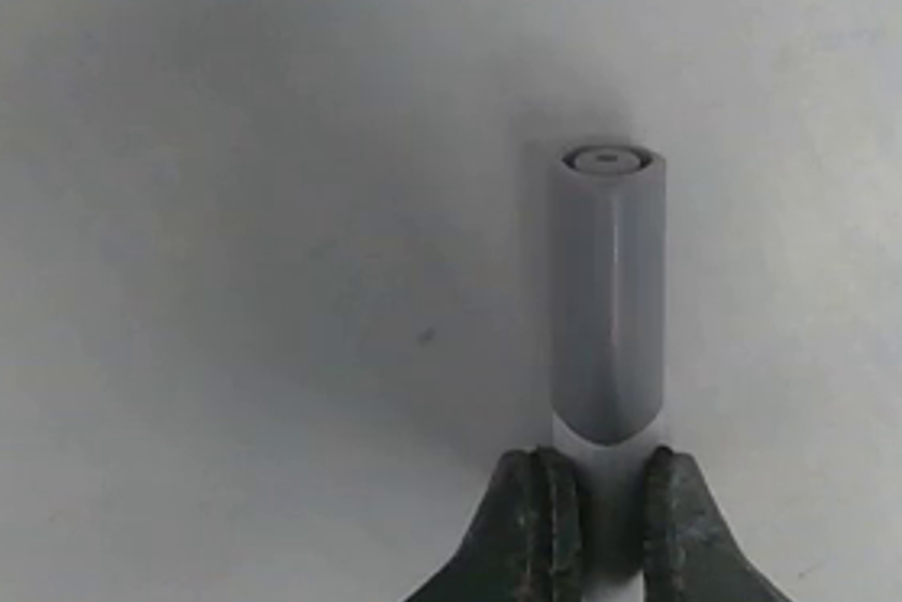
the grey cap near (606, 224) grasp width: 1.2 cm
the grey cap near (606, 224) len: 3.5 cm
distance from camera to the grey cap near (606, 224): 13.2 cm
